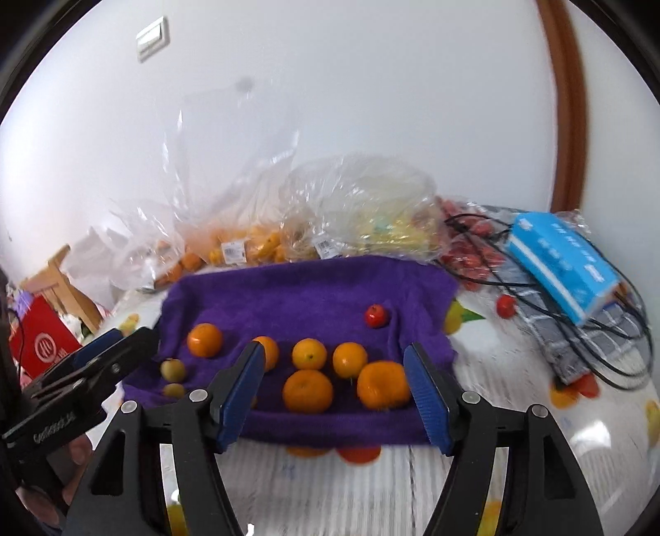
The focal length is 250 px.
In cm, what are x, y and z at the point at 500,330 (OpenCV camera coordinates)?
(17.7, 5.4, 22.7)

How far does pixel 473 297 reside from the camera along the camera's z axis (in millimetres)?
272

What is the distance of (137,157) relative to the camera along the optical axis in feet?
1.296

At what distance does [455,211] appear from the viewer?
1.158 ft

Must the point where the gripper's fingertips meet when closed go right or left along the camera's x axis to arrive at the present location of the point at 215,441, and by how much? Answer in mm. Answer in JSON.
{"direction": "left", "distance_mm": 37}

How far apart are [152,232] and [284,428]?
319 millimetres

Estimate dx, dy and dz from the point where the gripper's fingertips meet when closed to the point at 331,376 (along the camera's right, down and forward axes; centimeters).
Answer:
(-0.5, 5.2, 9.4)

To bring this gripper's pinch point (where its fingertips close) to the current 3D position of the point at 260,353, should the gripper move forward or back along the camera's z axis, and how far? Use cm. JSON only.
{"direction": "back", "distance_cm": 2.2}

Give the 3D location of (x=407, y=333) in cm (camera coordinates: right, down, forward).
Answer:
(7.1, 5.1, 23.7)

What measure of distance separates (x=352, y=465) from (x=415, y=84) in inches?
20.03

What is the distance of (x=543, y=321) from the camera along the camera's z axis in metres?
0.204

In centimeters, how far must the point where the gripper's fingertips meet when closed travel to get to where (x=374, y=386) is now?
7.0

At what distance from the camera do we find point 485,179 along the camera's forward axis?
1.314 ft

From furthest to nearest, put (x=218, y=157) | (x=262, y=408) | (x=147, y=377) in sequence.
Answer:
(x=218, y=157) → (x=147, y=377) → (x=262, y=408)

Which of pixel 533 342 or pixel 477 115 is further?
pixel 477 115

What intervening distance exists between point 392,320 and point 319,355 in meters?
0.090

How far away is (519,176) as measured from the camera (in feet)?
1.248

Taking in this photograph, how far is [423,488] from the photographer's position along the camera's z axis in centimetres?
13.3

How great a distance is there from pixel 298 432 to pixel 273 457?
4.2cm

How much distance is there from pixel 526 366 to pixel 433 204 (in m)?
0.194

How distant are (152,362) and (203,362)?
0.073 metres

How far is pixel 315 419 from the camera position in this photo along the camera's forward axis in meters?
0.162

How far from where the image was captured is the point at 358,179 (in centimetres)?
19.0

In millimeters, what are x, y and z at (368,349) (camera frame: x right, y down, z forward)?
(34, 67, 243)

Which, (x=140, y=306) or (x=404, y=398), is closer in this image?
(x=404, y=398)

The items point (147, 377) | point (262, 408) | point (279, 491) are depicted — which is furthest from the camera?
point (147, 377)

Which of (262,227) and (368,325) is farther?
(262,227)
